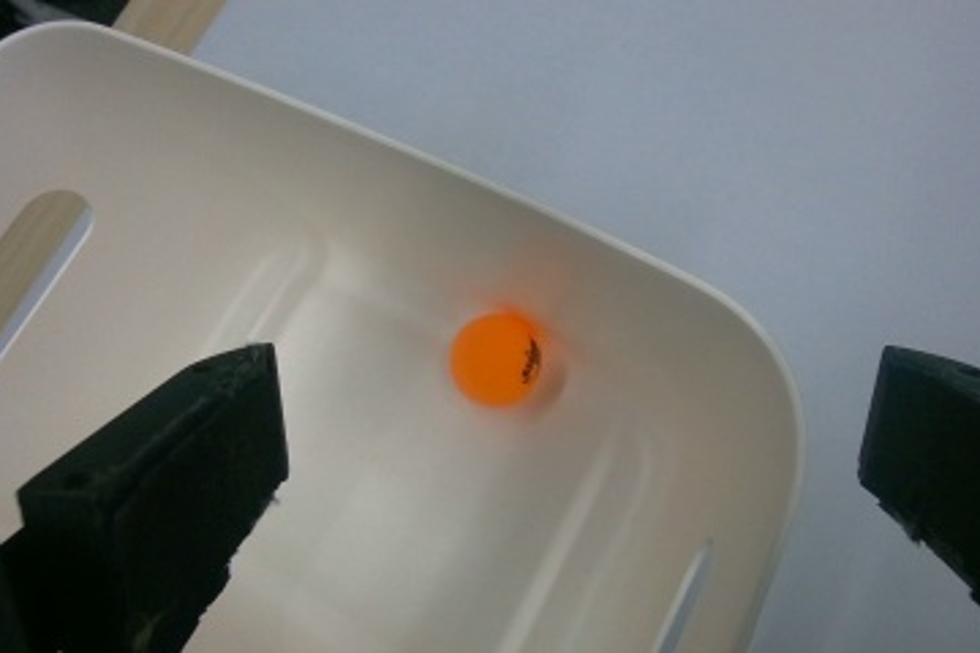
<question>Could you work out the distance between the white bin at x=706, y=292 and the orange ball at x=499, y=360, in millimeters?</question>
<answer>Just about 135mm.</answer>
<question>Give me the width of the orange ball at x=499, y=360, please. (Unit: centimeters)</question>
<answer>That'd be about 4.0cm.</answer>
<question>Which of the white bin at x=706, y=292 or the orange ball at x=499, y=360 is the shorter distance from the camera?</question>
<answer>the white bin</answer>
